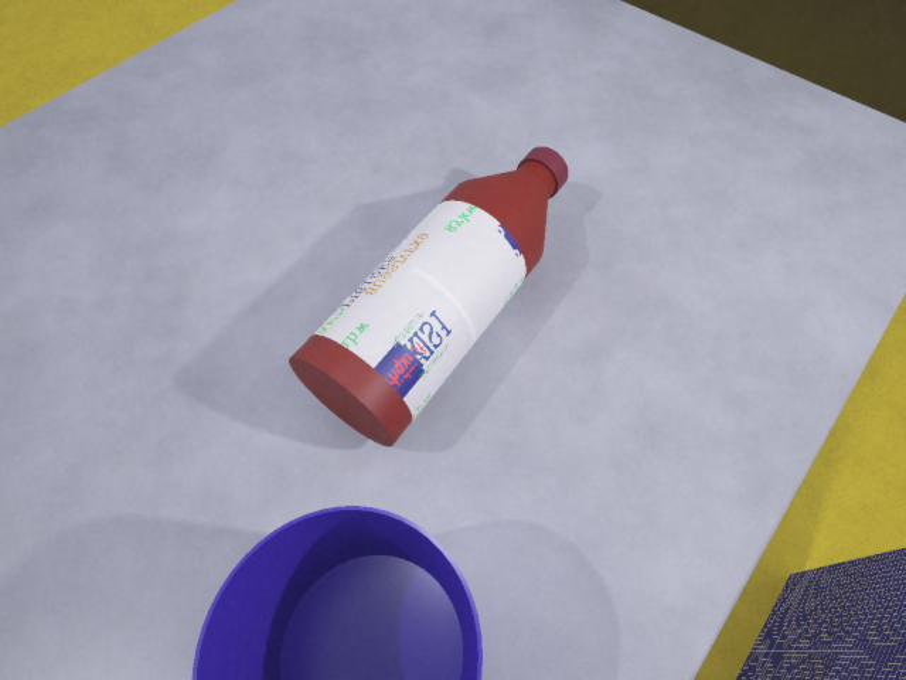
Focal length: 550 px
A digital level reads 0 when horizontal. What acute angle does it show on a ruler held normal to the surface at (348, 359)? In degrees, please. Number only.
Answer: 85
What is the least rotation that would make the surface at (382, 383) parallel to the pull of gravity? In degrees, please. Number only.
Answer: 52
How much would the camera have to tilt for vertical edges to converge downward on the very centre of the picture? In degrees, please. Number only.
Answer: 30
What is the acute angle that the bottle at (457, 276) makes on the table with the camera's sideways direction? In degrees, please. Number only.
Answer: 55
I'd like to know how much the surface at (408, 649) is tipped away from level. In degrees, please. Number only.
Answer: 0
